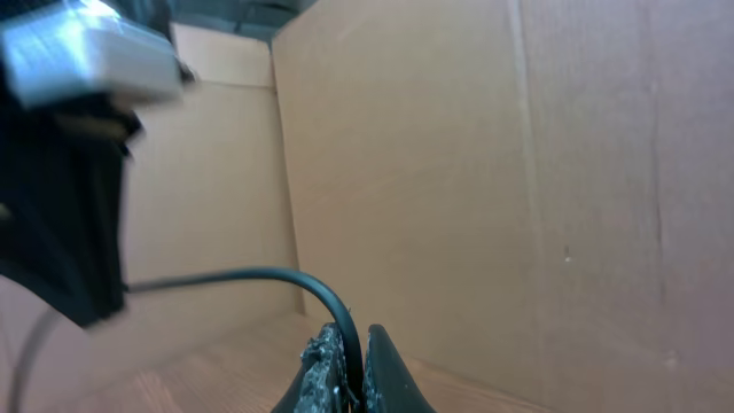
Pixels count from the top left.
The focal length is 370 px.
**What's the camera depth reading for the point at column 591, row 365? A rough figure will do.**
476mm

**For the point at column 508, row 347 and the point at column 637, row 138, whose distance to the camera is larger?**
the point at column 508, row 347

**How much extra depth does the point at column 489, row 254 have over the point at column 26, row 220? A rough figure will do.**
423mm

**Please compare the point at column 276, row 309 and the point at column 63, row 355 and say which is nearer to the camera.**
the point at column 63, row 355

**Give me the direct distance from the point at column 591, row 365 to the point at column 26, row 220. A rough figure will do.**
576mm

